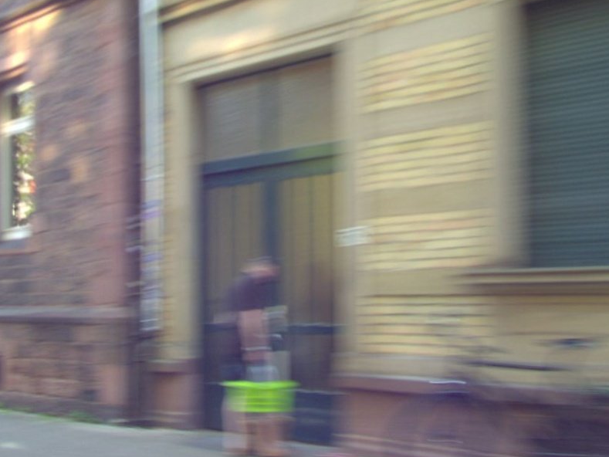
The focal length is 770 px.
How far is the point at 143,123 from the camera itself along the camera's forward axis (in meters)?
7.99

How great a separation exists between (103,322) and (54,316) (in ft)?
2.63

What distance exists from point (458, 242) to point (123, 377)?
3.57 meters

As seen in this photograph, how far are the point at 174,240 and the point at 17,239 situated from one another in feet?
8.71

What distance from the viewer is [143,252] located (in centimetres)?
789

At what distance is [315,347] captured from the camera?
6.97 m

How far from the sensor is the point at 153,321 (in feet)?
25.0

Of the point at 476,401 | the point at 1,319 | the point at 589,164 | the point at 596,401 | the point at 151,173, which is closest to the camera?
the point at 596,401

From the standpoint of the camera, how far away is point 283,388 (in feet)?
19.9

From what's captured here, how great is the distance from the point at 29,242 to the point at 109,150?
1595 mm

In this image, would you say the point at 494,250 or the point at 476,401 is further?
the point at 494,250

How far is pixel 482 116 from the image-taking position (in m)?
6.07

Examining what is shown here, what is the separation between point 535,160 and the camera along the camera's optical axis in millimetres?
5923

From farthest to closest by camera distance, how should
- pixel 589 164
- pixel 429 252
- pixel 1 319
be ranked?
pixel 1 319, pixel 429 252, pixel 589 164

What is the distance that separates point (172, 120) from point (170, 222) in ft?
3.31

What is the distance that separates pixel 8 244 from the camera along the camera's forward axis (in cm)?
903

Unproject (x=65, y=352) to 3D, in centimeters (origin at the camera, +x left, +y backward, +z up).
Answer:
(257, -797, -129)

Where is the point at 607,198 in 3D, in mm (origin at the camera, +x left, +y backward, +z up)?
(-2042, -5709, 189)

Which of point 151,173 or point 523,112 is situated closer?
point 523,112

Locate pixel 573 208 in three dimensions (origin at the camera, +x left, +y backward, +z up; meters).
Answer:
(-1.88, -5.88, 0.12)

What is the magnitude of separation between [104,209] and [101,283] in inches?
29.8

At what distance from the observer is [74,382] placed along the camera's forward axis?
7912 mm

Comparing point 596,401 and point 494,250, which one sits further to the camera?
point 494,250
